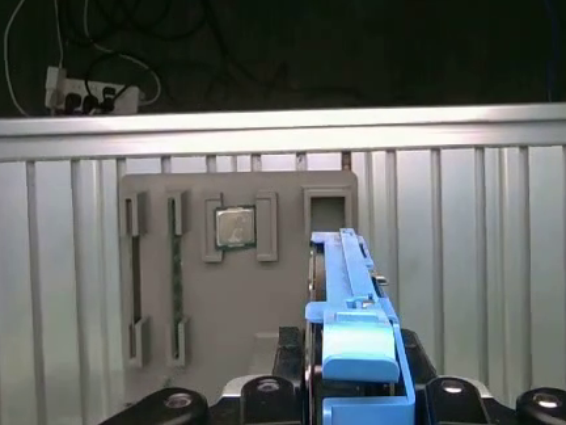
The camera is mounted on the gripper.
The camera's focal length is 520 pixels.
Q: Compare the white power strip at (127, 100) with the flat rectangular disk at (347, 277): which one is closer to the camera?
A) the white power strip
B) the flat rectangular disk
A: B
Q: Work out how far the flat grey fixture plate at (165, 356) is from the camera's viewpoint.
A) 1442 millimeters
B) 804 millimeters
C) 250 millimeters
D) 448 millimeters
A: D
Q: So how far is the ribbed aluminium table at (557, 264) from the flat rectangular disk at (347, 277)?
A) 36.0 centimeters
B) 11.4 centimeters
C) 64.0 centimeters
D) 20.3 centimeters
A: A
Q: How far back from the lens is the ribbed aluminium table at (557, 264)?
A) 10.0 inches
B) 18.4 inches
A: B
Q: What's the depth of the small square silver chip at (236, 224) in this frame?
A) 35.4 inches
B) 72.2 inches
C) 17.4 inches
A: C
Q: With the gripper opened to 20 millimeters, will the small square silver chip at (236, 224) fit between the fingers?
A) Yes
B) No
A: B
